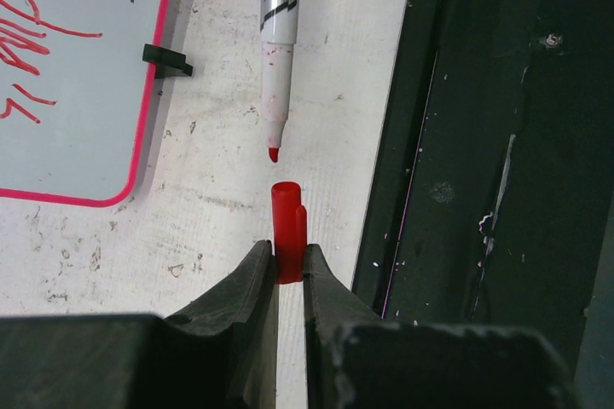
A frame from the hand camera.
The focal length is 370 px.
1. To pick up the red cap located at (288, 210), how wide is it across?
0.012 meters
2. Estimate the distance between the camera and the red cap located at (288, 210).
0.131 meters
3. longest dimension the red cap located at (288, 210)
0.039 meters
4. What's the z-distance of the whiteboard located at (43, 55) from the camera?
0.252 meters
